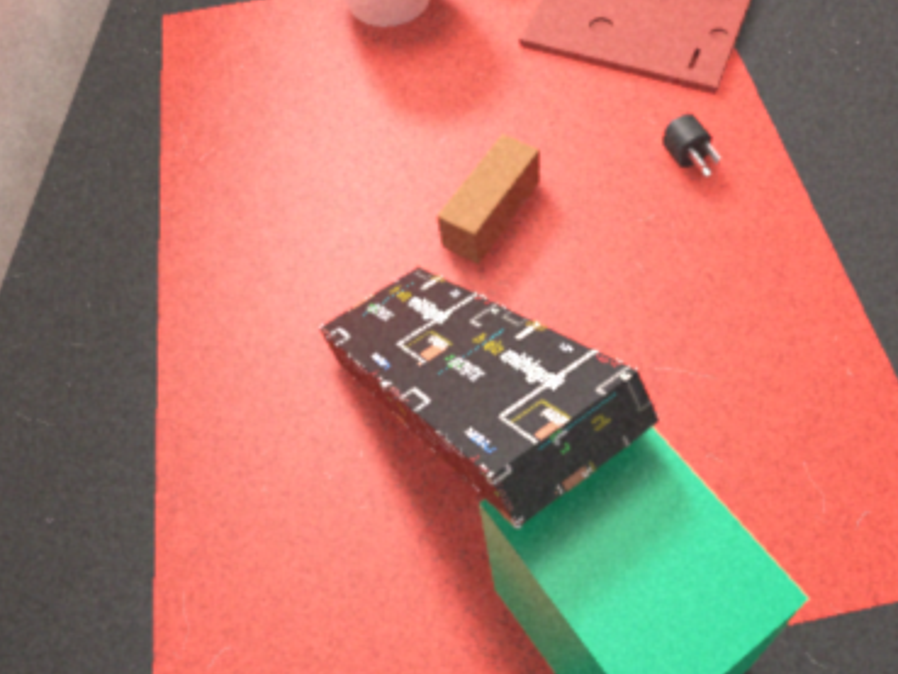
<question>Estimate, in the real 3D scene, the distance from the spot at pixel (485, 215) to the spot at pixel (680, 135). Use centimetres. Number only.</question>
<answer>14.8</answer>
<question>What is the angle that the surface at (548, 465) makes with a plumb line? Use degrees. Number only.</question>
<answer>38</answer>
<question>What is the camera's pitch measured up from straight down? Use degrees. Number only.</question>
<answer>30</answer>
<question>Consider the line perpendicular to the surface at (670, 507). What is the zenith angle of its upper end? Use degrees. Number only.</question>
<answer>0</answer>
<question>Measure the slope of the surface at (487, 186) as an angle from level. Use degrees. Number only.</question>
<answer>0</answer>
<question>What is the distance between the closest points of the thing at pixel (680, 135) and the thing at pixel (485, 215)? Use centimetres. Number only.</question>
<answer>8.9</answer>
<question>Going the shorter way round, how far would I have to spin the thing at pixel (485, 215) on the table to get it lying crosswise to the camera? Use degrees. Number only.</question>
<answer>57</answer>
